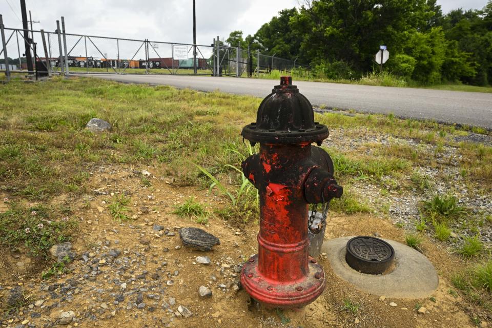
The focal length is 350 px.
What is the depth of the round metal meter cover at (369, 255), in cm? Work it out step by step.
Endpoints: (345, 255), (394, 255)
Real size: about 32.4 cm
Size in the image = 394 - 345 = 49 px
Depth = focal length * real size / size in the image = 350 * 32.4 / 49 = 231.4 cm
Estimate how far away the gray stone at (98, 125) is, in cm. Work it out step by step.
Endpoints: (86, 124), (111, 127)
Real size: about 33.9 cm
Size in the image = sqrt((111 - 86)^2 + (127 - 124)^2) = 25 px
Depth = focal length * real size / size in the image = 350 * 33.9 / 25 = 474.6 cm
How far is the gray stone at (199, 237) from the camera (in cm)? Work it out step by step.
Endpoints: (179, 235), (220, 242)
Real size: about 27.2 cm
Size in the image = sqrt((220 - 179)^2 + (242 - 235)^2) = 42 px
Depth = focal length * real size / size in the image = 350 * 27.2 / 42 = 226.7 cm
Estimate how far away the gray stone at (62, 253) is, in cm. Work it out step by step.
Endpoints: (49, 252), (75, 252)
Real size: about 14.8 cm
Size in the image = 75 - 49 = 26 px
Depth = focal length * real size / size in the image = 350 * 14.8 / 26 = 199.2 cm
